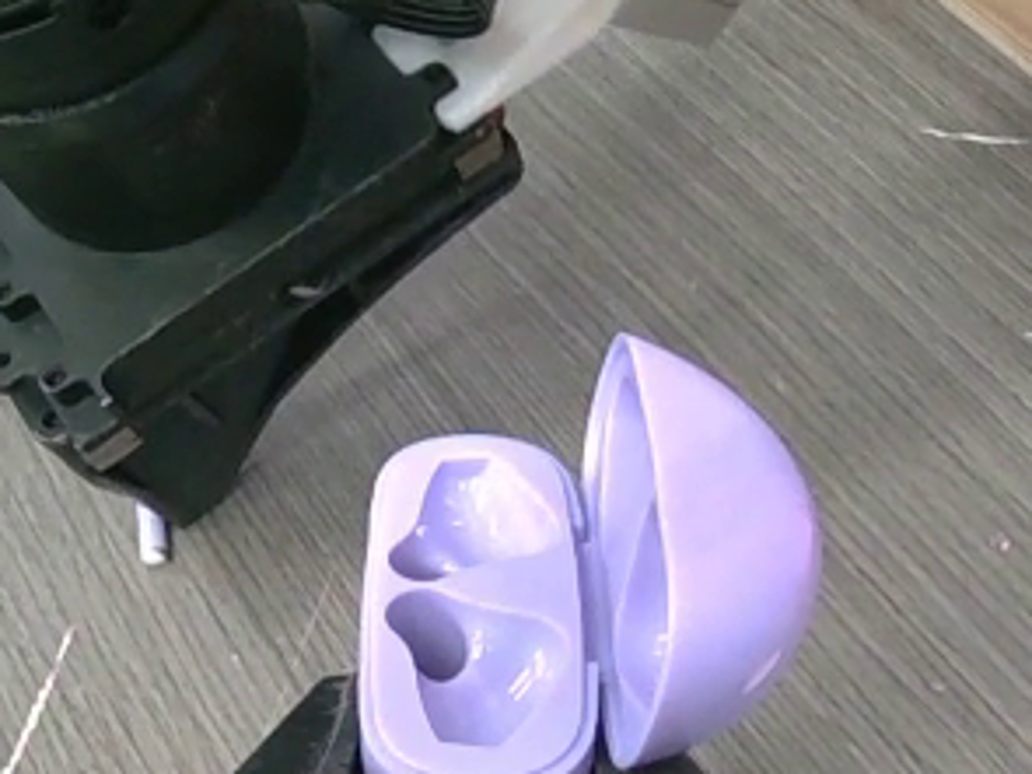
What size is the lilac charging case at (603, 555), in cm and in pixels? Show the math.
Actual size ≈ 4.4 cm
Opposite edges: (365, 766), (758, 419)
Size in pixels = √((758 - 365)² + (766 - 419)²) = 524 px
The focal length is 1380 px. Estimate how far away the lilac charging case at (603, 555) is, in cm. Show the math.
Distance = focal length × actual size / size in pixels = 1380 × 4.4 / 524 = 11.6 cm
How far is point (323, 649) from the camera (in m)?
0.298
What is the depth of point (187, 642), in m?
0.304
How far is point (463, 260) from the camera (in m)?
0.343
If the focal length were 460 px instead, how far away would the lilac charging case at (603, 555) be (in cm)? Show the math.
Distance = focal length × actual size / size in pixels = 460 × 4.4 / 524 = 3.9 cm
